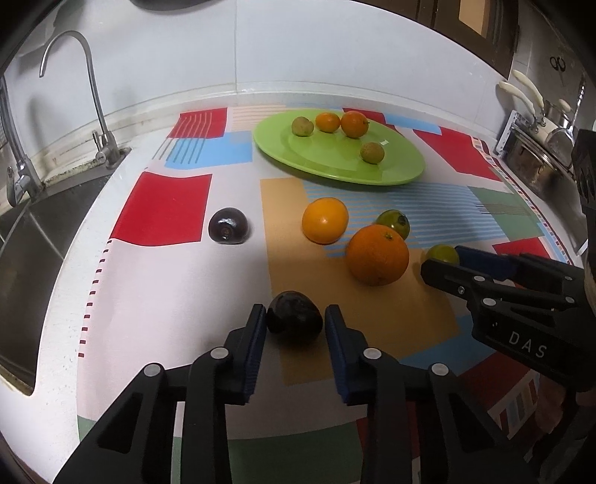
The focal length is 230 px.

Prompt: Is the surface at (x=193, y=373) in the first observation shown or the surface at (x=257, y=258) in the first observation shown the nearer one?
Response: The surface at (x=193, y=373) in the first observation shown is the nearer one.

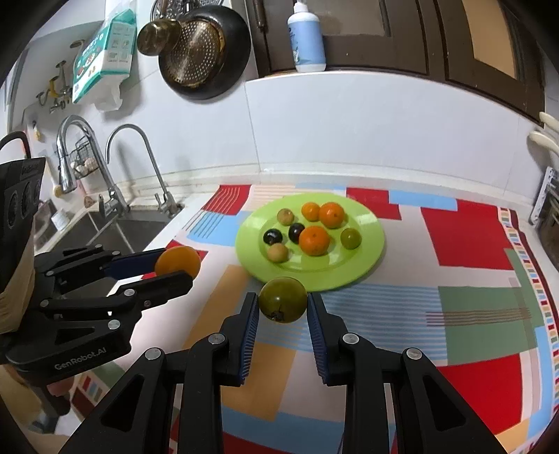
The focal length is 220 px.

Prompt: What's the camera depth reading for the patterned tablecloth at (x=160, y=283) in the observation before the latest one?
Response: It's 135 millimeters away.

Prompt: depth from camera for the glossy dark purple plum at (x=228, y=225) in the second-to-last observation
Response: About 147 millimeters.

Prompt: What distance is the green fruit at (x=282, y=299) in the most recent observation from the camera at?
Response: Somewhere near 107 millimeters.

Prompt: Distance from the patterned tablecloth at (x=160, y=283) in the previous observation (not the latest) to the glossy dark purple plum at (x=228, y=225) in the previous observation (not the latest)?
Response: That's roughly 62 millimeters.

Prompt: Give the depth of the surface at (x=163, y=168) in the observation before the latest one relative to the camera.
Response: The camera is 211 millimeters from the surface at (x=163, y=168) in the observation before the latest one.

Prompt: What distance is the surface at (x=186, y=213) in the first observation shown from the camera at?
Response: 178 millimeters.

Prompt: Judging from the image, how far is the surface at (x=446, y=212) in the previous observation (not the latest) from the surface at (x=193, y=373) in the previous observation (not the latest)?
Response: approx 260 millimeters

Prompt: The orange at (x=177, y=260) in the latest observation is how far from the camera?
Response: That's 137 millimeters.

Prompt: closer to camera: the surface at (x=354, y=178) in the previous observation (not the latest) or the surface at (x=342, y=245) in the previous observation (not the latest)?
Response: The surface at (x=342, y=245) in the previous observation (not the latest) is closer to the camera.

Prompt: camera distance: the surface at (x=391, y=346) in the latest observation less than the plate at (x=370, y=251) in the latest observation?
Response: yes

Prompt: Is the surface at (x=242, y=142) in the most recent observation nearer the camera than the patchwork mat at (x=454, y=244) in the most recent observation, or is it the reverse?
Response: Should be the patchwork mat at (x=454, y=244) in the most recent observation.

